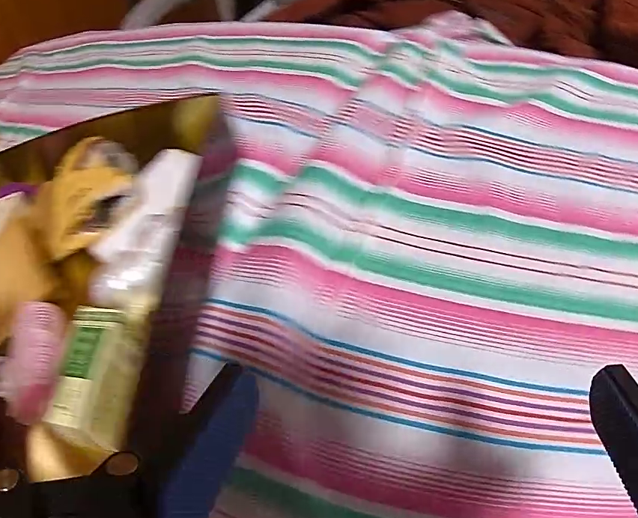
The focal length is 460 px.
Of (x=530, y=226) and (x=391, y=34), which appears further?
(x=391, y=34)

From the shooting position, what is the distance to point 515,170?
10.74 inches

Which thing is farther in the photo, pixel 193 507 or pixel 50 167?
pixel 50 167

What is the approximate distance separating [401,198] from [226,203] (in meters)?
0.113

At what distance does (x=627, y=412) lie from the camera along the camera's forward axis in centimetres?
7.5

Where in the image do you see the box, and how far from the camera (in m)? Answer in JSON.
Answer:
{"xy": [178, 123], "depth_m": 0.320}

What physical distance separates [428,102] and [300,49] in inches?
6.40

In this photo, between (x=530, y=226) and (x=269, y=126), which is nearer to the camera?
(x=530, y=226)

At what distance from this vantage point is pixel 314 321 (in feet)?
0.766

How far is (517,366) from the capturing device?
7.94 inches

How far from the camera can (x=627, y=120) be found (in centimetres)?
28.3

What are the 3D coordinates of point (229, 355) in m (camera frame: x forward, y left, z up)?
(0.228, 0.046, -0.048)

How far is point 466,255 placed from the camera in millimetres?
244

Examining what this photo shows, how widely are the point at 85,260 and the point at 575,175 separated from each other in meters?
0.341

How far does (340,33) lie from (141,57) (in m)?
0.253

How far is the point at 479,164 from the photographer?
0.279 m

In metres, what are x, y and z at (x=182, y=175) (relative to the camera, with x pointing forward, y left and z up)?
(0.295, 0.093, 0.054)

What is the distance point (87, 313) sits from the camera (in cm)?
22.8
